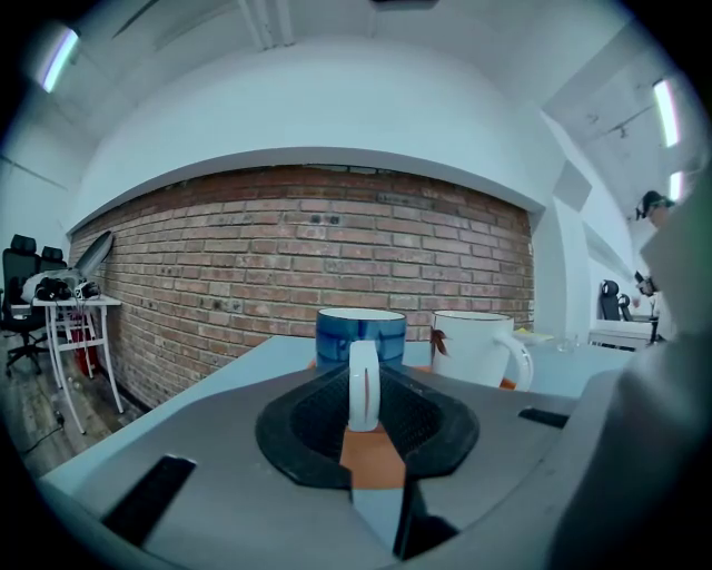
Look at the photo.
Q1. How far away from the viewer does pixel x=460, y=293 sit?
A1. approximately 61.6 cm

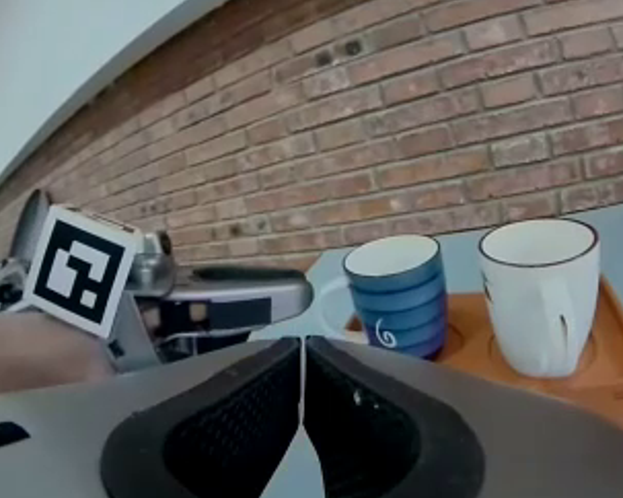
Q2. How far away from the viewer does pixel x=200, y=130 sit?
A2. approximately 79.4 cm

